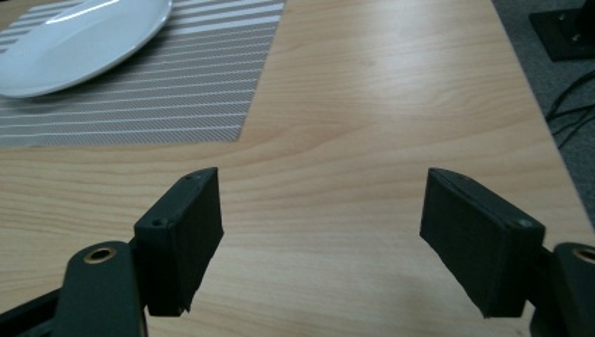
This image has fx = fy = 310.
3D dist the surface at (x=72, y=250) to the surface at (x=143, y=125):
101 mm
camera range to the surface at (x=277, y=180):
179 mm
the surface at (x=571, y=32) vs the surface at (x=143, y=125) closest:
the surface at (x=143, y=125)
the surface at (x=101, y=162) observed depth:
222 mm
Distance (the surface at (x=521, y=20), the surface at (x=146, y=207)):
1644 mm
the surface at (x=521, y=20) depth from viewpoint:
1281 mm
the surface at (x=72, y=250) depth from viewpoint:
180 mm
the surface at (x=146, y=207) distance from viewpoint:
188 mm
